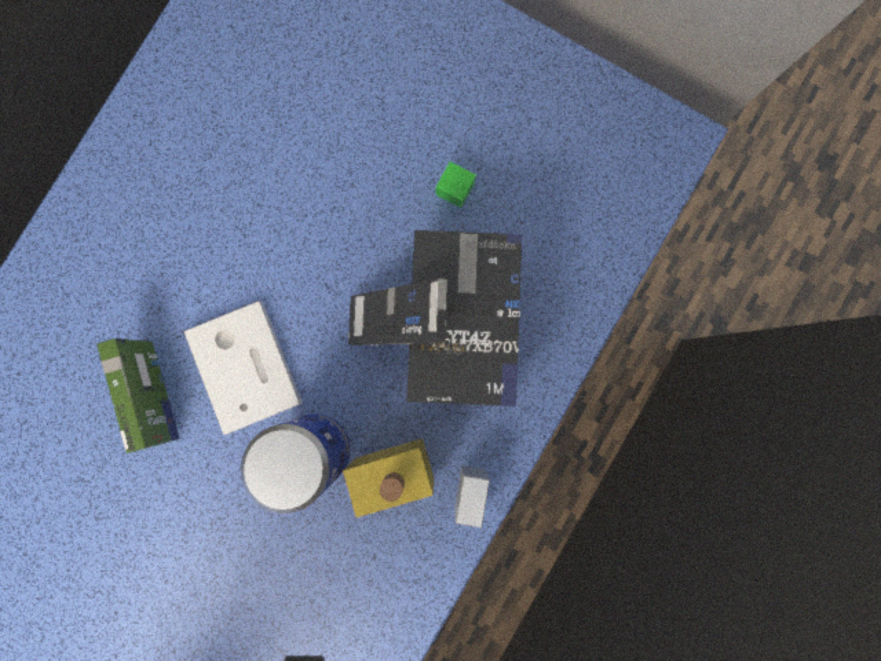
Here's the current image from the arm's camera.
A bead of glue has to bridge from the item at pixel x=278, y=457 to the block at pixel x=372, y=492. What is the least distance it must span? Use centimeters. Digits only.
0.5
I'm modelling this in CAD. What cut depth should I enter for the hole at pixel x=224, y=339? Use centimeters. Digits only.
1.0
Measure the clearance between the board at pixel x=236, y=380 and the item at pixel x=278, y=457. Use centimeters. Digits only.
1.1
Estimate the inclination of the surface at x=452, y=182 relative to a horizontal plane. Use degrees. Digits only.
0
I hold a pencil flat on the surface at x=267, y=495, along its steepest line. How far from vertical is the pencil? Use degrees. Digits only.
89
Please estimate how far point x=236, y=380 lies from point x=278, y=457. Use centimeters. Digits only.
13.9
